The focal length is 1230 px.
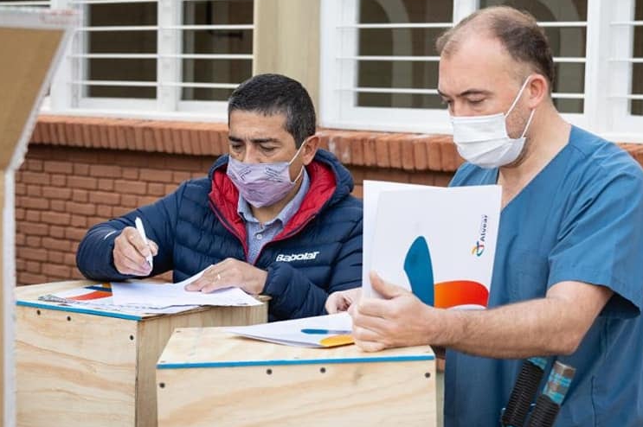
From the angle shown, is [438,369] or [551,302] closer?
[551,302]

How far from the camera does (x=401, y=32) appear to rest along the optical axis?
6.23 meters

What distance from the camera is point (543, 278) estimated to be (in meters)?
2.61

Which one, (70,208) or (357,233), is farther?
(70,208)

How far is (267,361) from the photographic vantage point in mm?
2229

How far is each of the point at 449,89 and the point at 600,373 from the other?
27.3 inches

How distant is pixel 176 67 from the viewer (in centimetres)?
706

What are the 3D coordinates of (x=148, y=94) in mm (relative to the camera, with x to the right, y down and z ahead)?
(-1038, -714, 7362)

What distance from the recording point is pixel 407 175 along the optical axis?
5759mm

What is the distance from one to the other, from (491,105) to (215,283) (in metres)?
0.86

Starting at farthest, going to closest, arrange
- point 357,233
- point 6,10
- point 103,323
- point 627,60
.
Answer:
point 627,60
point 357,233
point 103,323
point 6,10

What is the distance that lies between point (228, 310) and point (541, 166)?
2.68 feet

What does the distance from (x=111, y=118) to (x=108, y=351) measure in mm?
4644

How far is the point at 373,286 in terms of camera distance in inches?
91.5

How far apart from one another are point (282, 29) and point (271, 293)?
334 centimetres

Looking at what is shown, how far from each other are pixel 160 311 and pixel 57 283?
55 cm

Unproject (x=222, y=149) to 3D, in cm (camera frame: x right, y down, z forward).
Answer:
(-51, -33, 636)

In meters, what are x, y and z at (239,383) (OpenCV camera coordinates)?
(-0.15, 0.31, 2.23)

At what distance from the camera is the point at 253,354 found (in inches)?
90.2

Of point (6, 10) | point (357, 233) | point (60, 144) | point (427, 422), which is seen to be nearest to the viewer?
point (6, 10)

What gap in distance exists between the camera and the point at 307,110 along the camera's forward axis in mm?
3470

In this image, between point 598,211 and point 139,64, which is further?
point 139,64

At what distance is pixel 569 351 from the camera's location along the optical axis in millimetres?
2399
